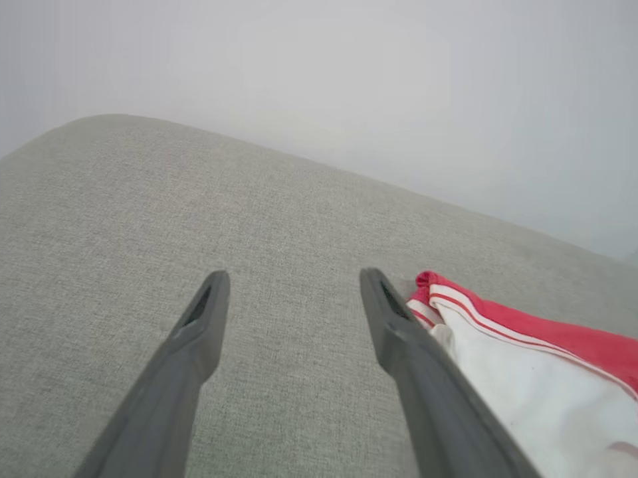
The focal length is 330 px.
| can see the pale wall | yes |
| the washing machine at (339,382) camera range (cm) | not visible |
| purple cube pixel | no purple cube in view |
